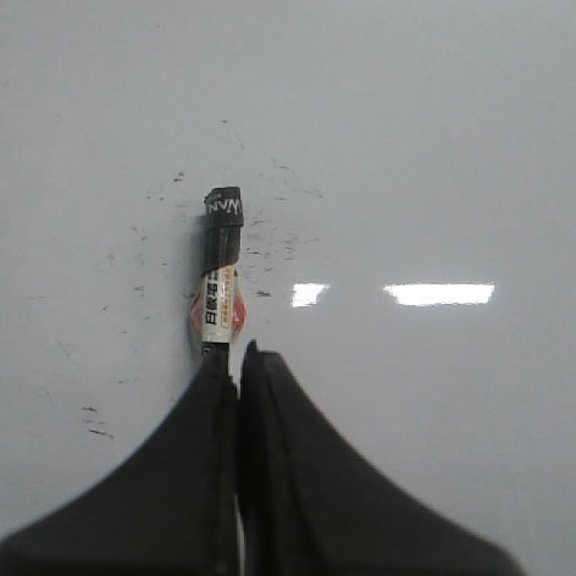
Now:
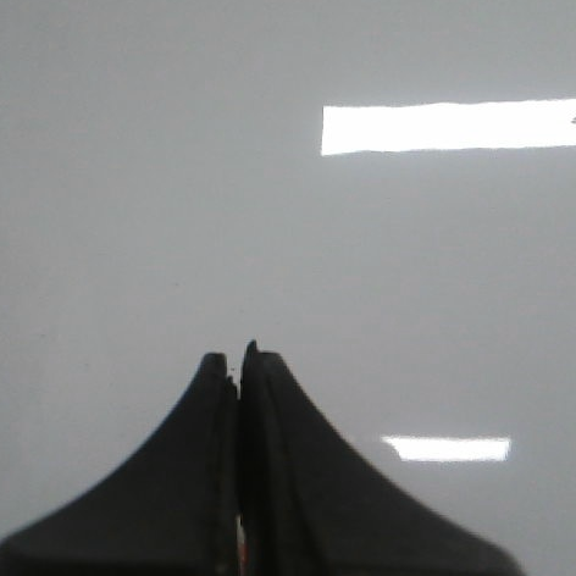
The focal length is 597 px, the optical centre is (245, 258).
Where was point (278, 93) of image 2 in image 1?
out of view
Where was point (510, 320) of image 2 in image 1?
[548, 61]
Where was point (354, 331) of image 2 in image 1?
[367, 76]
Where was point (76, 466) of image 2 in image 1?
[56, 222]
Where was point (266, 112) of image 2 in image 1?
out of view
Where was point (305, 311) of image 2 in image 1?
[311, 54]
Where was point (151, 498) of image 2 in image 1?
on the gripper
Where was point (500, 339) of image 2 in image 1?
[535, 83]
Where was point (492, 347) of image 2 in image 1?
[524, 92]
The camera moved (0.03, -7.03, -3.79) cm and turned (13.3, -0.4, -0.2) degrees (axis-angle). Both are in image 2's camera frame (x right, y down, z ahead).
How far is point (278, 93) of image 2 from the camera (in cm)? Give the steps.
In image 1: out of view, so can't triangulate
Estimated depth ≈ 45.6 cm
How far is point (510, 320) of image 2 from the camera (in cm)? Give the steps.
In image 1: (548, 61)
Lens distortion: small
Without the rotation = (548, 61) rotated by (-13.3, 0.4, 0.2) degrees = (539, 207)
Disparity in y = 207 − 320 = -113 px
Pixels from centre = 207 − 258 = -51 px
Depth = (focal length × move down − pixels from centre × move ahead) ÷ disparity = (597 × (-7.03) − (-51) × (-3.79)) ÷ (-113) = (-4196.91 − 193.29) ÷ (-113) = -4390.2 ÷ (-113) = 38.9 cm
